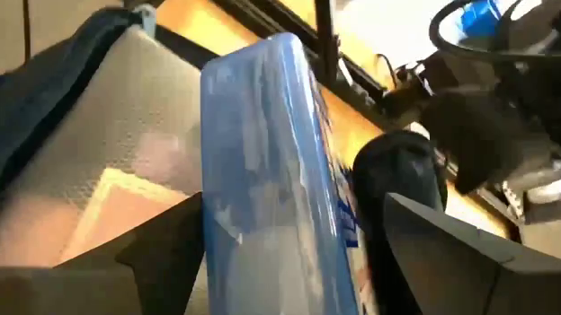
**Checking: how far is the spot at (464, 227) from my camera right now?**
Approx. 0.077 m

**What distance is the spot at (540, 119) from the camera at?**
Approx. 0.183 m

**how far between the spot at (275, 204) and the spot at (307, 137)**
Approx. 0.023 m

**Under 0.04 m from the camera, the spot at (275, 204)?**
No

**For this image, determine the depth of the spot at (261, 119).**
Approx. 0.098 m

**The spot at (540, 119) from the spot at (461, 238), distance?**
Approx. 0.170 m

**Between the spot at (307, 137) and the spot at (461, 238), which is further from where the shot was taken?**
The spot at (307, 137)

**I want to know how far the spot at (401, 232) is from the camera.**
Approx. 0.094 m

